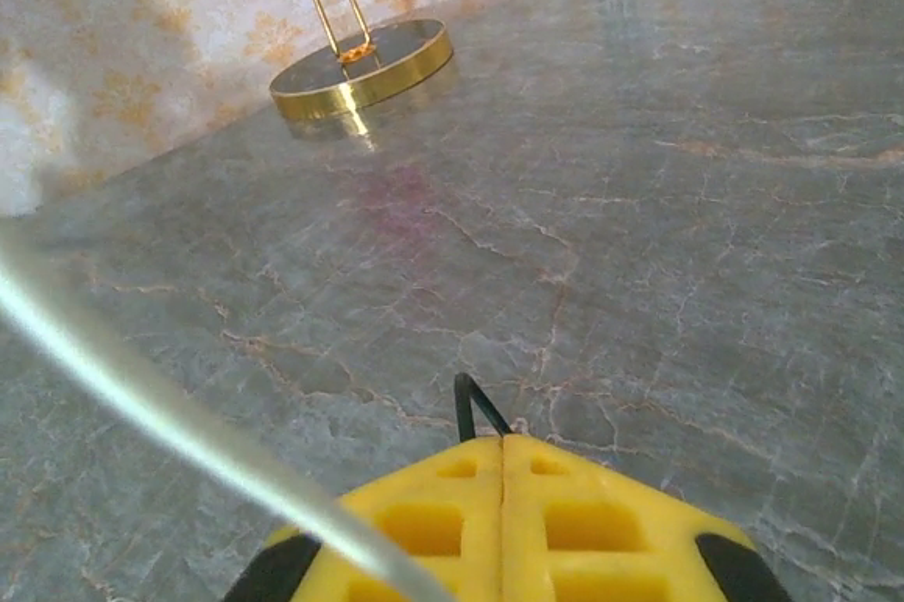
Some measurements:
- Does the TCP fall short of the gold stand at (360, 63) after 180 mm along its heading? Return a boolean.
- True
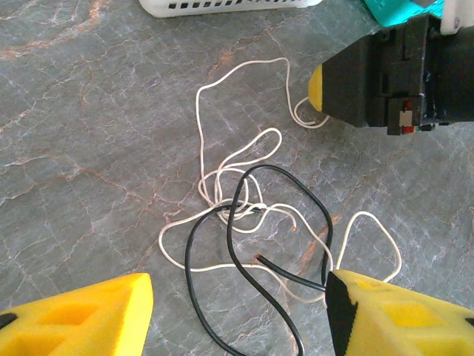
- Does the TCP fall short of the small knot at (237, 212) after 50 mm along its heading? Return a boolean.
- True
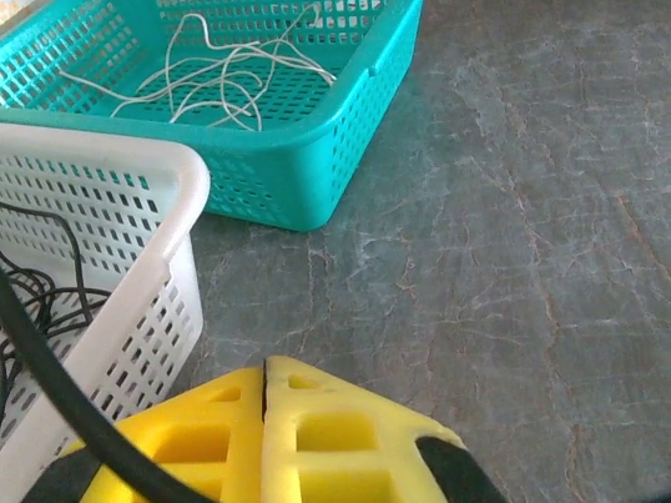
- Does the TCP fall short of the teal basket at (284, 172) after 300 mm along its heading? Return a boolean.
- False
